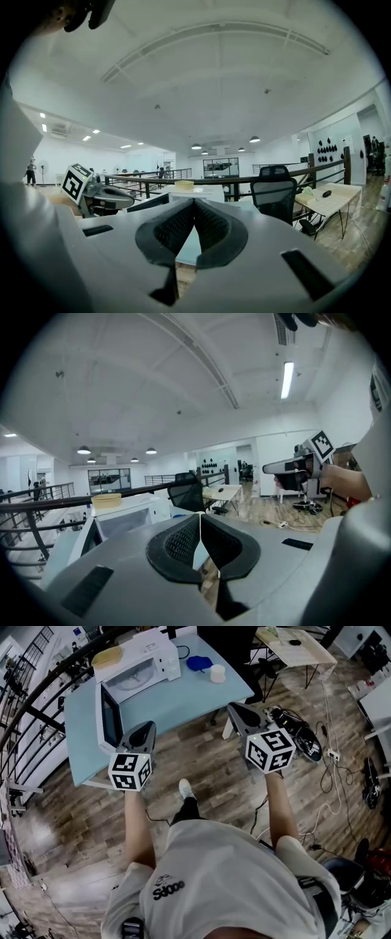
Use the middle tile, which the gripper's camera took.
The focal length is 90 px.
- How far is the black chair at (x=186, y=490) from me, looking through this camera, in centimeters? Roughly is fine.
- ~126 cm
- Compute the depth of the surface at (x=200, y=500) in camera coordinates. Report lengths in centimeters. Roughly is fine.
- ~131 cm
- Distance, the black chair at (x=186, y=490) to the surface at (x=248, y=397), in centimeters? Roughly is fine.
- ~362 cm
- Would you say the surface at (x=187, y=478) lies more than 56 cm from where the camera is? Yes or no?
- yes
